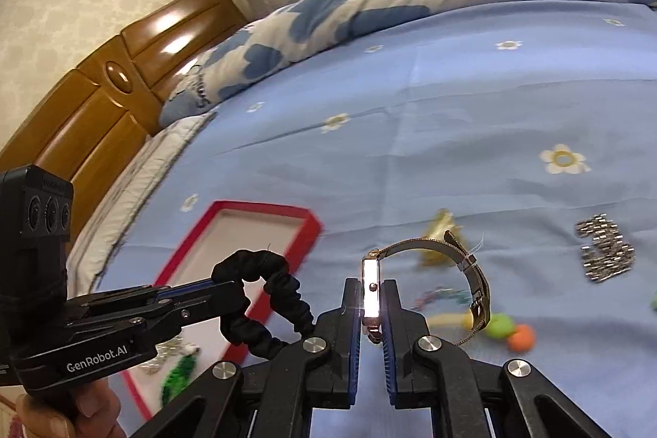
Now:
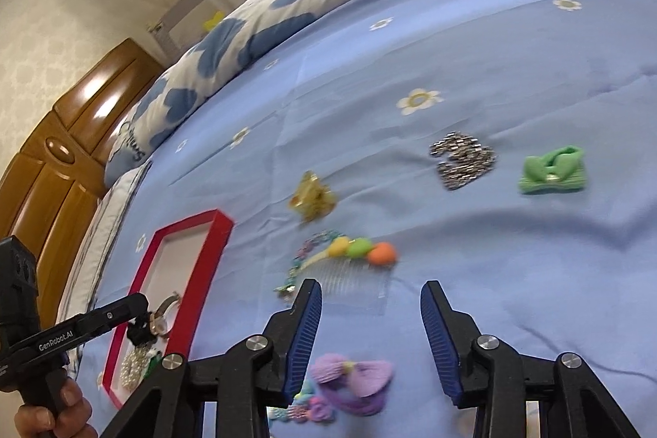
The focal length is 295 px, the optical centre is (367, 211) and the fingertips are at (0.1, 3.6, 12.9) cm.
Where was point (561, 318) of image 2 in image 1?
[651, 431]
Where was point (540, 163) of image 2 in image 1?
out of view
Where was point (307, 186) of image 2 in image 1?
[439, 226]
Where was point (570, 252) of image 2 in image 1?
out of view
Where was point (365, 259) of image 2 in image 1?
[504, 342]
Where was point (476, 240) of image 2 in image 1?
[608, 346]
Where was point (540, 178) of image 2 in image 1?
out of view
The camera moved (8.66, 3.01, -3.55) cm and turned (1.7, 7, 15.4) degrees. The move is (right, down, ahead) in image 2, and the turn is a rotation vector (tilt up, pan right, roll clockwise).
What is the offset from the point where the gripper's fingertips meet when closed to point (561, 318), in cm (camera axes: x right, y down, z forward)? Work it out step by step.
Same point in image 1: (651, 431)
Lens distortion: too large to triangulate
Depth by eye ≈ 12.3 cm
Right of the camera ≈ 10.2 cm
Down from the camera ≈ 5.6 cm
Offset = (right, down, depth) − fingertips = (10.2, 5.6, 12.3) − (0.1, 3.6, 12.9) = (10.1, 2.0, -0.6) cm
Would closing now pinch that exact spot? no
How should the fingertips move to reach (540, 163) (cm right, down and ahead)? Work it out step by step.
Same point in image 1: out of view, so can't triangulate
Depth by eye ≈ 16.3 cm
Right of the camera ≈ 11.1 cm
Down from the camera ≈ -3.1 cm
Offset = (right, down, depth) − fingertips = (11.1, -3.1, 16.3) − (0.1, 3.6, 12.9) = (11.0, -6.7, 3.4) cm
Would closing now pinch that exact spot? no
